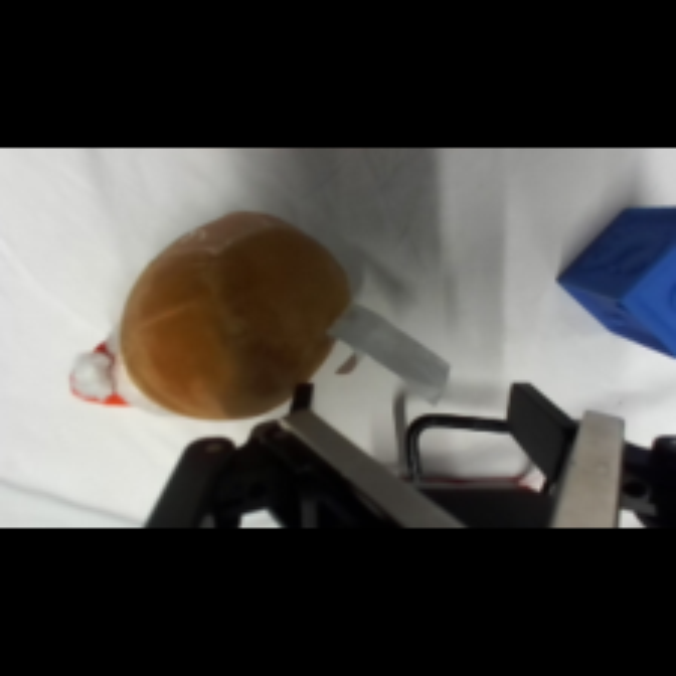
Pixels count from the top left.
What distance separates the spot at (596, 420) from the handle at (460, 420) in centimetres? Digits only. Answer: 14.2
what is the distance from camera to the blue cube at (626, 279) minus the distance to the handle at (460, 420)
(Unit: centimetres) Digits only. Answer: -6.1
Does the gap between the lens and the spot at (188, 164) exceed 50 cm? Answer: no
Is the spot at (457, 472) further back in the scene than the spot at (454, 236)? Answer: yes
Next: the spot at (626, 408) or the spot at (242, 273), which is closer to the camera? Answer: spot at (242, 273)
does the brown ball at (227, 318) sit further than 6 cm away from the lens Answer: yes
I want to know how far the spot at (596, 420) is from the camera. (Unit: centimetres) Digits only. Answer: 10.5
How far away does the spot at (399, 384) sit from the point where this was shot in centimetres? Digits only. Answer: 24.3
